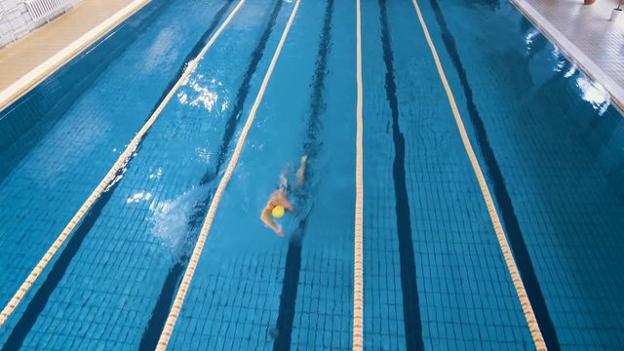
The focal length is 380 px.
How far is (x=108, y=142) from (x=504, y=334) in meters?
4.30

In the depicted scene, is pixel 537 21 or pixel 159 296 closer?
pixel 159 296

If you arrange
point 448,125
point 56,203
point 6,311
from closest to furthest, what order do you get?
1. point 6,311
2. point 56,203
3. point 448,125

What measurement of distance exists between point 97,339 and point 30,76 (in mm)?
4185

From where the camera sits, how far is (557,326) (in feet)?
8.85

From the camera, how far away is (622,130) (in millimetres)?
4113

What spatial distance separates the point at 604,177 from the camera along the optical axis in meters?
3.71

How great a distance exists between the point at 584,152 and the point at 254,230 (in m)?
3.47

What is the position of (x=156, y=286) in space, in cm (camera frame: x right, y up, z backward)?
(-124, -88, -304)

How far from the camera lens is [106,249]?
3293mm

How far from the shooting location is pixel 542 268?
303 cm

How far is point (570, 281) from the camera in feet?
9.64

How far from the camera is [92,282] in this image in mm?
3066

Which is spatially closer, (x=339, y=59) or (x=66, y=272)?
(x=66, y=272)

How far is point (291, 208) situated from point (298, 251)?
1.39ft

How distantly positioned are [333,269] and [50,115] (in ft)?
13.4

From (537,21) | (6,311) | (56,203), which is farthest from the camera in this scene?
(537,21)

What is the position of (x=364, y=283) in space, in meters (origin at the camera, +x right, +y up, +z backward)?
(0.41, -0.84, -2.98)

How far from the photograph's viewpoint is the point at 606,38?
220 inches

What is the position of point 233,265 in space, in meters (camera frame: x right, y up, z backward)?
(-0.65, -0.74, -3.14)

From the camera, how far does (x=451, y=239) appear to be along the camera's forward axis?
128 inches

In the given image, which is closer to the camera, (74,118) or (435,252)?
(435,252)

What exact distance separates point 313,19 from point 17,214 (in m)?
5.20
